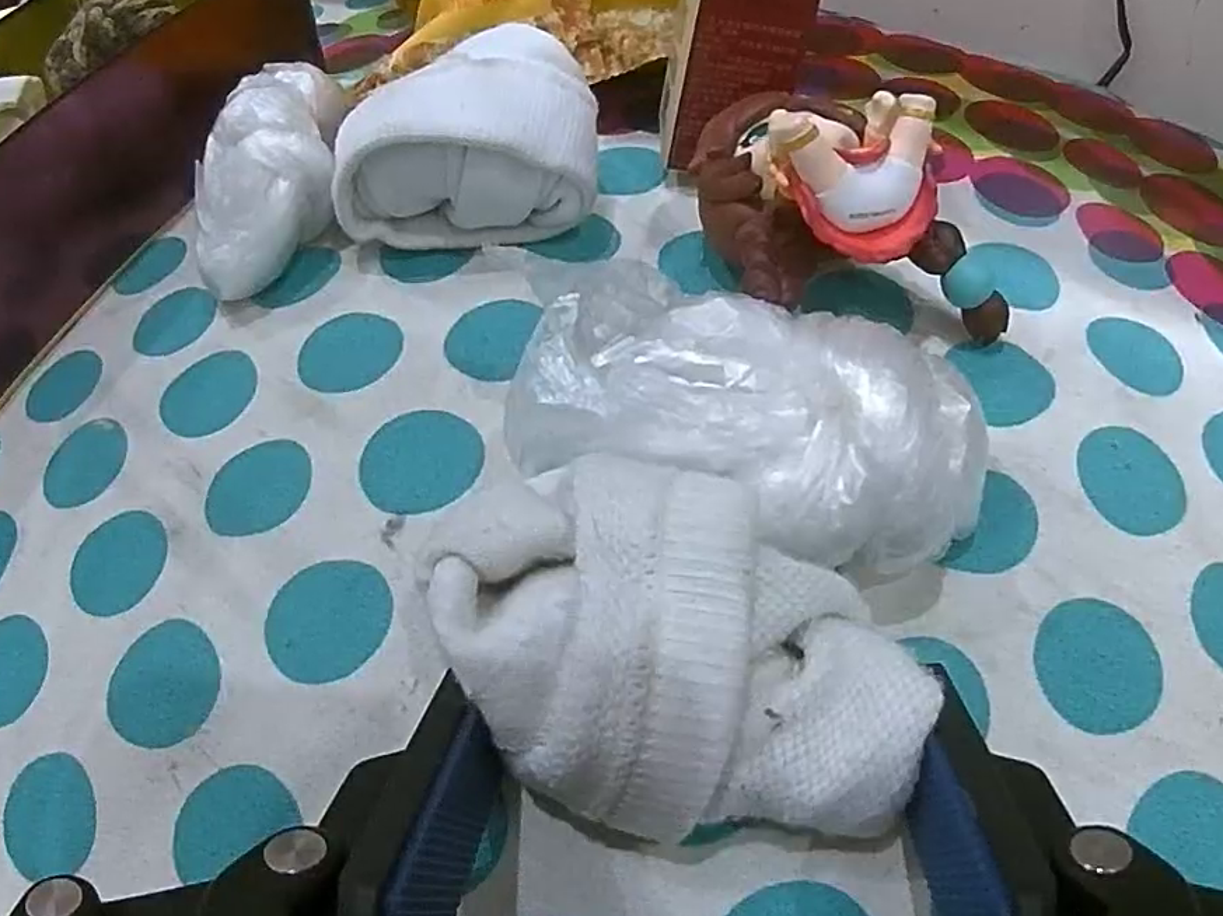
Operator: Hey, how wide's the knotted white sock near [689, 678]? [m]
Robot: 0.065 m
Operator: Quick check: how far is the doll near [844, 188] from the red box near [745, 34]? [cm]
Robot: 6.1 cm
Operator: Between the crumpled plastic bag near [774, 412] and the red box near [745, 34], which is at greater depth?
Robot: the red box
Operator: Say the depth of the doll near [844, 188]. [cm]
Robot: 14.7 cm
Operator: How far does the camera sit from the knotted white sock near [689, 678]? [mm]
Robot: 95 mm
